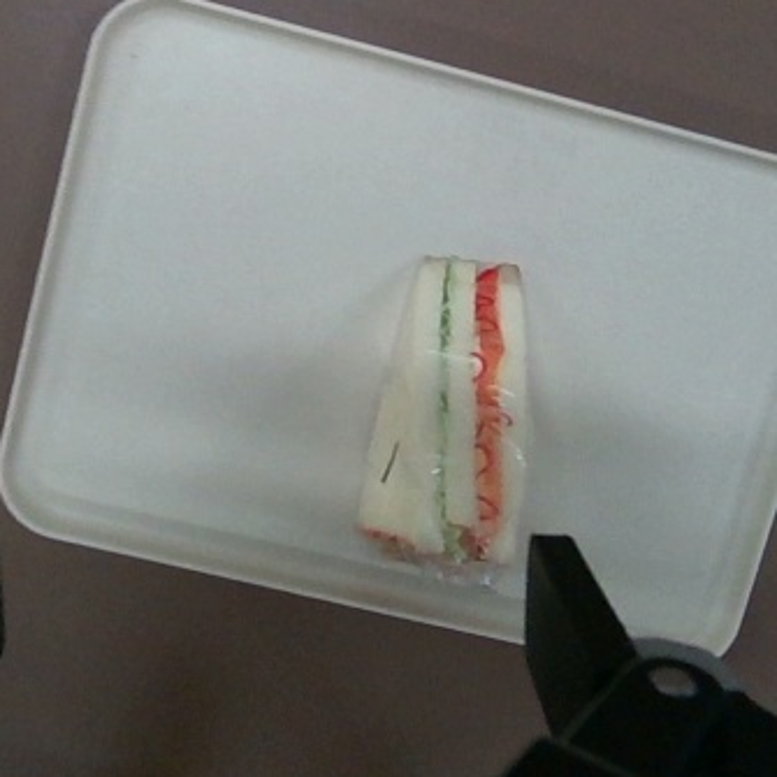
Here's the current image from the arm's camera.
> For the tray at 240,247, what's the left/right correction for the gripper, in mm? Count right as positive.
-33
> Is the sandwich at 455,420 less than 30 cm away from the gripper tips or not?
Yep.
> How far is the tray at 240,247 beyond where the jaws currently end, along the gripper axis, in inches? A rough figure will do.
11
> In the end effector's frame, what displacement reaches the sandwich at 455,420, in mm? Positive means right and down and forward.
62, 49, 203
